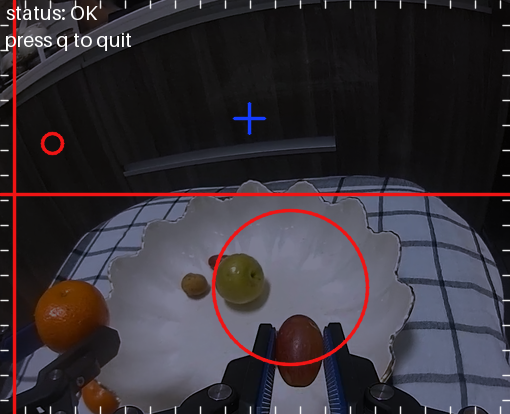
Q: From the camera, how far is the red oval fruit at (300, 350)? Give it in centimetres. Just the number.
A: 10
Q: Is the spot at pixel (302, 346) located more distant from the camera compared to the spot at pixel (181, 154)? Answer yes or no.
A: no
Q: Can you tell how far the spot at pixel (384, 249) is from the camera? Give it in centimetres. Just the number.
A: 25
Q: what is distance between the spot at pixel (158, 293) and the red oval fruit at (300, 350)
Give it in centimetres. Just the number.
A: 25
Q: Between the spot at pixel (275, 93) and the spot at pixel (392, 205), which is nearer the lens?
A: spot at pixel (392, 205)
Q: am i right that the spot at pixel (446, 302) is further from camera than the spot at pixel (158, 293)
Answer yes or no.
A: no
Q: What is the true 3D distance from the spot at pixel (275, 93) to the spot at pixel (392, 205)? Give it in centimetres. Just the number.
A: 39
